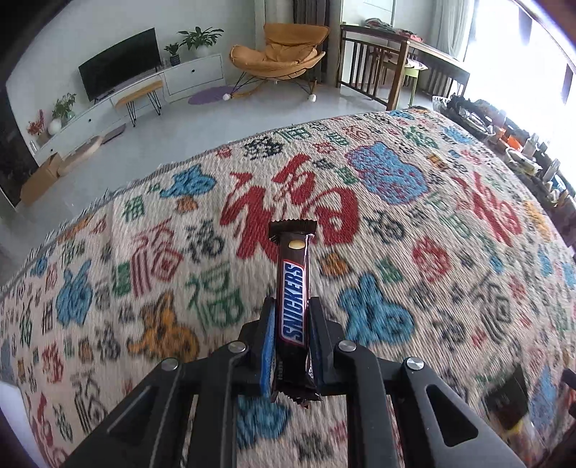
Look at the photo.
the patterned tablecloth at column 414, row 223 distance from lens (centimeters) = 17.3
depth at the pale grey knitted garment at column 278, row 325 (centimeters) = no pale grey knitted garment in view
